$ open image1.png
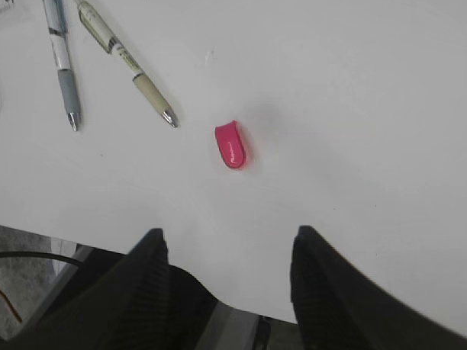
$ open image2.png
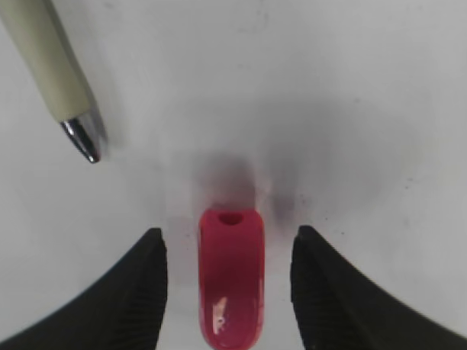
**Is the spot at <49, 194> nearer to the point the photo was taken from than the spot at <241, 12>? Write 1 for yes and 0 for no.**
0

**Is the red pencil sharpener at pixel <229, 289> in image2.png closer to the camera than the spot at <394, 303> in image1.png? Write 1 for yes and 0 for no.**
0

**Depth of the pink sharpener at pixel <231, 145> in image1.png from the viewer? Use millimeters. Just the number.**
285

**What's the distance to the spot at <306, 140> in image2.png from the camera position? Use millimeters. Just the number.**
124

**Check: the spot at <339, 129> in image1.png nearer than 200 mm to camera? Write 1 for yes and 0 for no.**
0

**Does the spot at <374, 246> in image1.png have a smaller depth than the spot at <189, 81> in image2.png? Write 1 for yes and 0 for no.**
0

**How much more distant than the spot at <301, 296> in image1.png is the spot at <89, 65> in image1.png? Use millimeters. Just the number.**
226

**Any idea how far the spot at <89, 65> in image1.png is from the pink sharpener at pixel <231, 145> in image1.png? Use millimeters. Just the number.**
156

